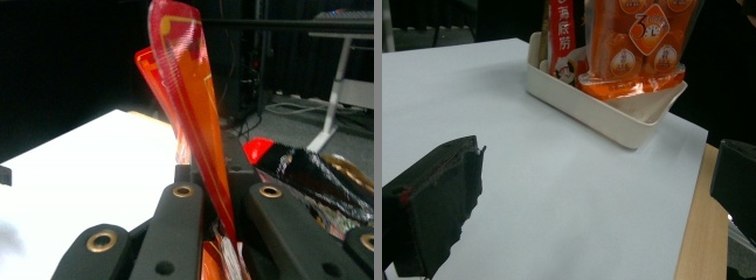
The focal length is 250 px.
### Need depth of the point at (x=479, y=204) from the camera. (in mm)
About 231 millimeters.

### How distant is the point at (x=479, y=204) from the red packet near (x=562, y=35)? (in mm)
About 256 millimeters.

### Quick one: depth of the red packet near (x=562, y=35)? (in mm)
About 362 millimeters.

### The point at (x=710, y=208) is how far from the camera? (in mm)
About 337 millimeters.

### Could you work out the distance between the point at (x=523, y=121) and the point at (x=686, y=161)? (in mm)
About 255 millimeters.

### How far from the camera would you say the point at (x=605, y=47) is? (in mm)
About 329 millimeters.

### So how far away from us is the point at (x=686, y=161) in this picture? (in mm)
About 391 millimeters.

